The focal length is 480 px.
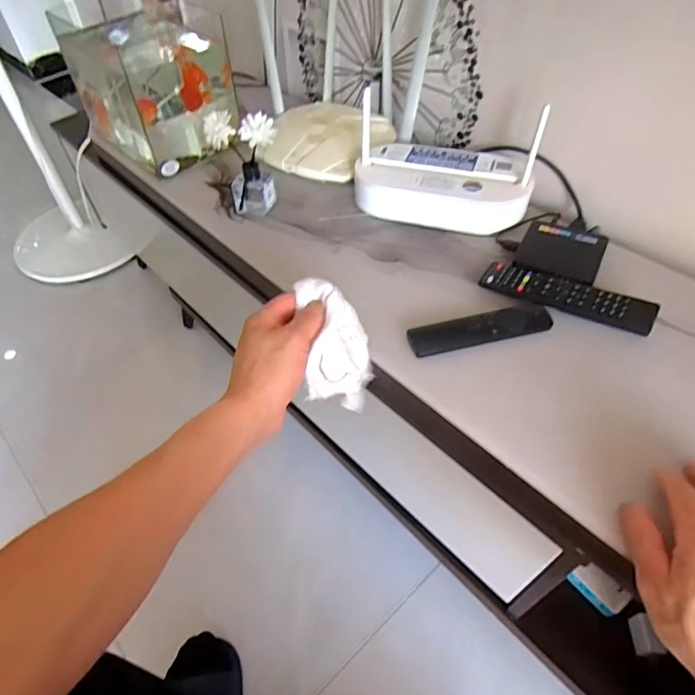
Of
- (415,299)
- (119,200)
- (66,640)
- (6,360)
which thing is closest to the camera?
(66,640)

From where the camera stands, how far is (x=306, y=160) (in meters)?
0.70

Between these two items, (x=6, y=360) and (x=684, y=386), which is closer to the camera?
(x=684, y=386)

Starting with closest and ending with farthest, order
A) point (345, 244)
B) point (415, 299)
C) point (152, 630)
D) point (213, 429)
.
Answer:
1. point (213, 429)
2. point (415, 299)
3. point (345, 244)
4. point (152, 630)

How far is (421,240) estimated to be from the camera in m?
0.63

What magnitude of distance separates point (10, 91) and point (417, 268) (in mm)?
1121

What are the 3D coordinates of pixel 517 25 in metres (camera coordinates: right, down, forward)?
(0.200, -0.381, 0.611)

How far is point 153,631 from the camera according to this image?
0.70 m

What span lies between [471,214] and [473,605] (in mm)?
572

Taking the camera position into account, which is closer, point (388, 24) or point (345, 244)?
point (345, 244)

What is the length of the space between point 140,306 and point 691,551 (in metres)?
1.38

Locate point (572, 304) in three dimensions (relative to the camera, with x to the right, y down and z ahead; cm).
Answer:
(23.4, -4.3, 52.6)

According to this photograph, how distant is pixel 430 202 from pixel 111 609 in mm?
558

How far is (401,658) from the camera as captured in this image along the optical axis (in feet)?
2.33

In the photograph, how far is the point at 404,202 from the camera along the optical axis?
64.4 cm

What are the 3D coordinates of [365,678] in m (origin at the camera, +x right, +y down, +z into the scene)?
(0.027, 0.496, 0.697)

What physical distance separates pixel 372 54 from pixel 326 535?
768 millimetres

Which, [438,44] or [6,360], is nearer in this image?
[438,44]

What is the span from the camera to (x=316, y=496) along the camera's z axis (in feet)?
2.73

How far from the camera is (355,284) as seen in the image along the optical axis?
578mm

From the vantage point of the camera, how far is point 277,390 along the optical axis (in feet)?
1.24

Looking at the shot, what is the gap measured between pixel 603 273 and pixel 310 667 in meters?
0.68

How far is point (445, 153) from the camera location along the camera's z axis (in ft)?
2.19
